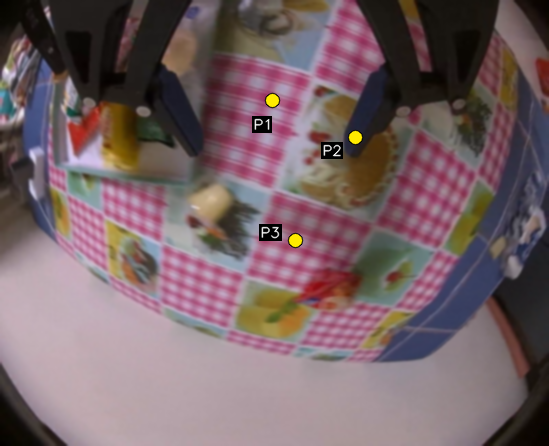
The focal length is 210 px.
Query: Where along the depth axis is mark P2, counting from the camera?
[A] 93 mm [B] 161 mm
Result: A
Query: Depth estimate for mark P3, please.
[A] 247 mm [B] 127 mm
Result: A
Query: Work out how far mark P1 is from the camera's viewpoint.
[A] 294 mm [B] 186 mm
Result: B
